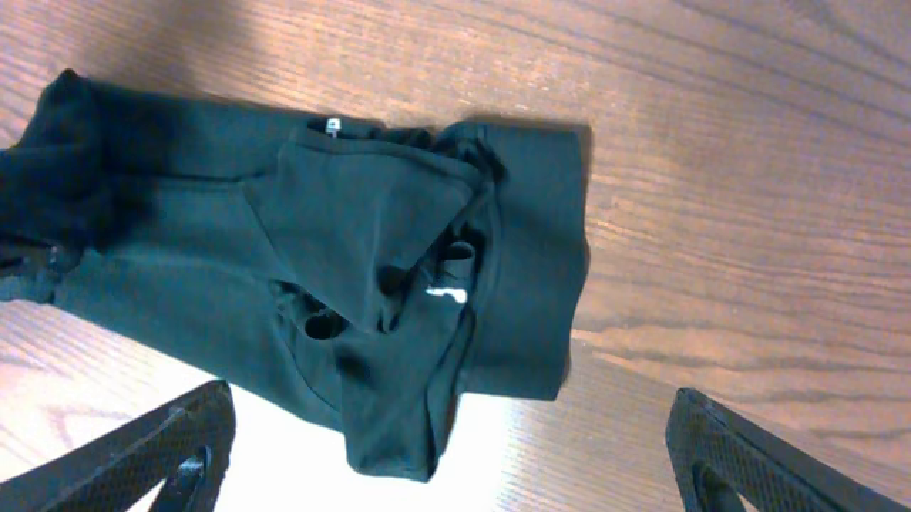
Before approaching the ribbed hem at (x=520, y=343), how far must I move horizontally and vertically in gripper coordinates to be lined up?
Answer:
right by 1.8 inches, then down by 4.6 inches
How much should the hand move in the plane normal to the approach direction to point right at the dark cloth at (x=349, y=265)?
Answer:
left by 2.6 inches, then down by 2.2 inches
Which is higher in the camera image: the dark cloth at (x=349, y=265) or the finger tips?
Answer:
the dark cloth at (x=349, y=265)
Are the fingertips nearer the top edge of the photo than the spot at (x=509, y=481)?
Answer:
yes
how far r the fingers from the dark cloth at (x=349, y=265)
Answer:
roughly 8.3 inches
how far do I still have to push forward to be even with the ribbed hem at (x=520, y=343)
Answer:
roughly 7.5 inches
